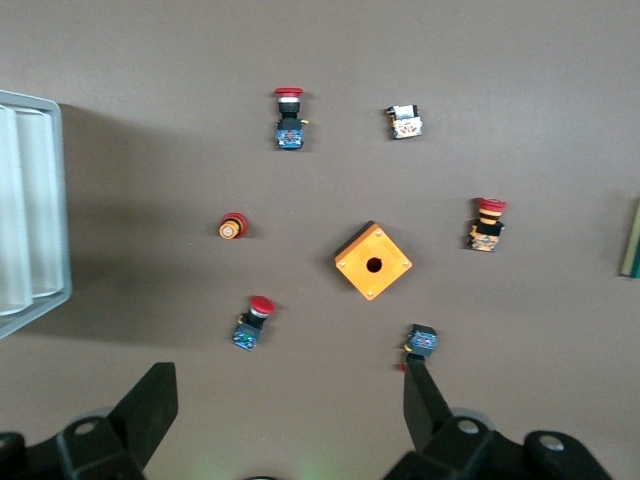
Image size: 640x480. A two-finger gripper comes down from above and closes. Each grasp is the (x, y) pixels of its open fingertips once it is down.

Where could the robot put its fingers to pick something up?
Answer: [[236, 311], [269, 327]]

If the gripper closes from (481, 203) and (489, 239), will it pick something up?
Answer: No

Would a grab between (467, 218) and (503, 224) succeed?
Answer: Yes

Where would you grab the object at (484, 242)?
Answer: [[475, 252], [494, 193]]

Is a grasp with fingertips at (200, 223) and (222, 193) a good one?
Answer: No

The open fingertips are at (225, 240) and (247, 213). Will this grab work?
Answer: Yes

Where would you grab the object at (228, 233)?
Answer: [[219, 216], [246, 238]]

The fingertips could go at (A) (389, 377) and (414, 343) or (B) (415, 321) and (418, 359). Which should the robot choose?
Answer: B

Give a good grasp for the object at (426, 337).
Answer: [[394, 339], [441, 341]]

